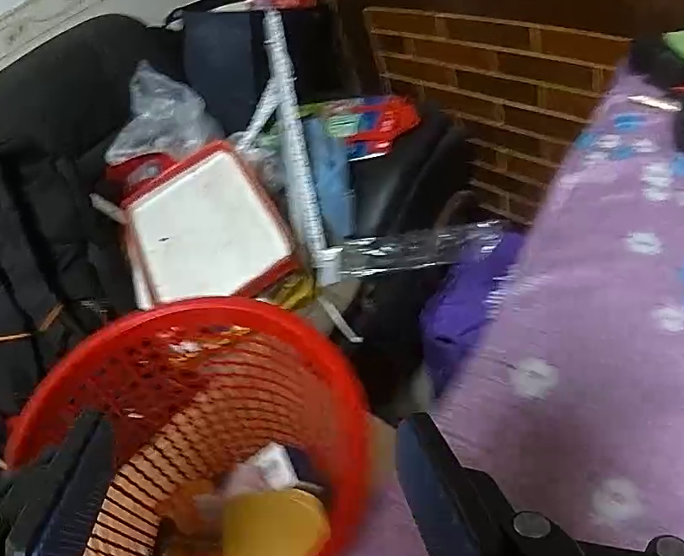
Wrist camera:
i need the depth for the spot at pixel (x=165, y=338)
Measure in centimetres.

31.4 cm or so.

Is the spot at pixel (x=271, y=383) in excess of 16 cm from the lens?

Yes

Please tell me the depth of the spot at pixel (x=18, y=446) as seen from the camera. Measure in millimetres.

The spot at pixel (x=18, y=446) sits about 246 mm away.

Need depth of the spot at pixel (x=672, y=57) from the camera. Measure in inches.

16.0 in.

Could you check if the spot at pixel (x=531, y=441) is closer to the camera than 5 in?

No

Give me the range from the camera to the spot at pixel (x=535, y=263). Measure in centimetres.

Roughly 33.0 cm.

